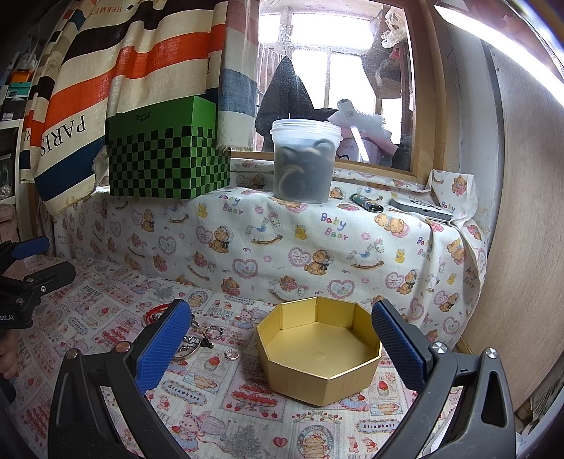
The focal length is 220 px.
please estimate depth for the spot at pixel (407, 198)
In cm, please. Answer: It's roughly 31.6 centimeters from the lens.
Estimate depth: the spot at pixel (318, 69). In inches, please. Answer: Looks like 16.9 inches.
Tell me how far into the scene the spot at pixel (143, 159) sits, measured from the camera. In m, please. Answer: The depth is 0.238 meters.
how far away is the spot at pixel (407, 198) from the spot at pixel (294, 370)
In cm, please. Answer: About 31.4 centimeters, straight-line.
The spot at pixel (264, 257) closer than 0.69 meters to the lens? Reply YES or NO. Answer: YES
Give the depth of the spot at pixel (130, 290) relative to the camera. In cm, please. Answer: Close to 26.7 centimeters.
